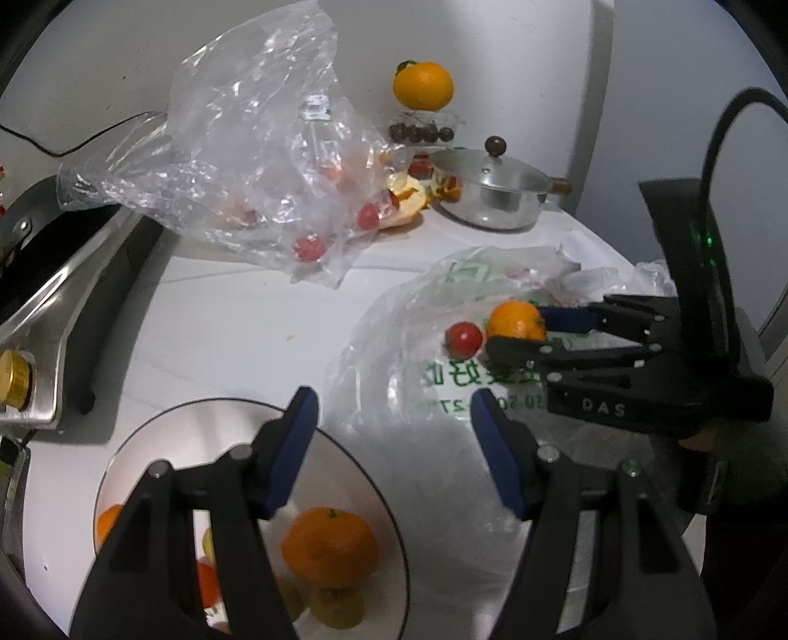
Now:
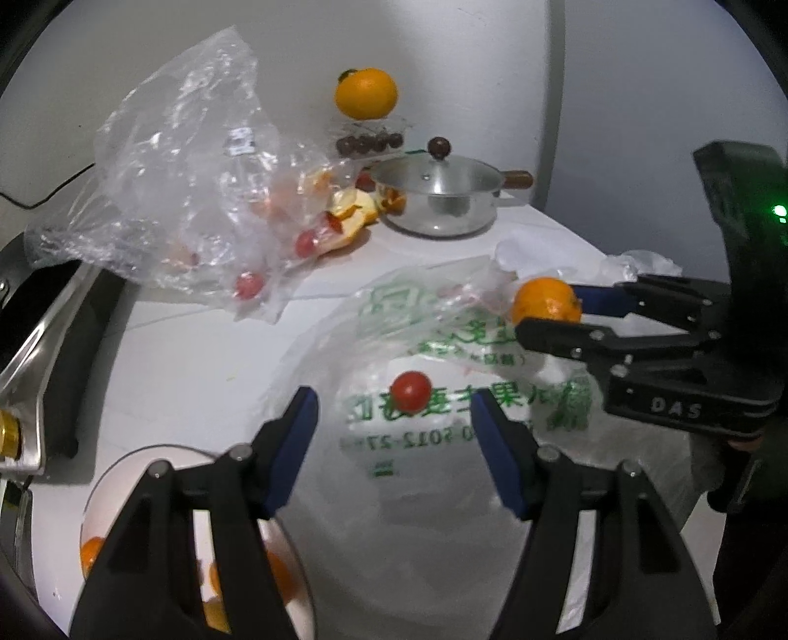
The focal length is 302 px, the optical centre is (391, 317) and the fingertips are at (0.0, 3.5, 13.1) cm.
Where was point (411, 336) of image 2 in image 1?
[476, 312]
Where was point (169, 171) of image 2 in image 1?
[244, 121]
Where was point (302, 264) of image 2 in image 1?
[363, 235]
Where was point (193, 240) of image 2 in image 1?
[257, 195]
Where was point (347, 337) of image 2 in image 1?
[420, 305]
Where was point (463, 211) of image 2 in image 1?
[513, 208]
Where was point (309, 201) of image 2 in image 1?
[376, 176]
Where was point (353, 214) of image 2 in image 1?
[411, 196]
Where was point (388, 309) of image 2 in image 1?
[458, 283]
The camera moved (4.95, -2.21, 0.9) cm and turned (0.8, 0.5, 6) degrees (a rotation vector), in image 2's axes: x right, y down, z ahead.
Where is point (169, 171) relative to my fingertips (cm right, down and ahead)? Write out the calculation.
Match in image 1: (244, 121)
Lens distortion: too large to triangulate
Estimated depth ≈ 18.1 cm
Right of the camera ≈ -18.9 cm
Down from the camera ≈ -12.5 cm
From the fingertips = (right, down, depth) - fingertips = (-18.9, -12.5, 18.1) - (0.0, 3.5, 13.1) = (-18.9, -16.0, 5.0) cm
Between the fingers? no
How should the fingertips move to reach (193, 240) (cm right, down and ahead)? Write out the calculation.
Match in image 1: (257, 195)
Lens distortion: too large to triangulate
Estimated depth ≈ 22.6 cm
Right of the camera ≈ -18.1 cm
Down from the camera ≈ -7.1 cm
From the fingertips = (right, down, depth) - fingertips = (-18.1, -7.1, 22.6) - (0.0, 3.5, 13.1) = (-18.1, -10.6, 9.5) cm
Between the fingers? no
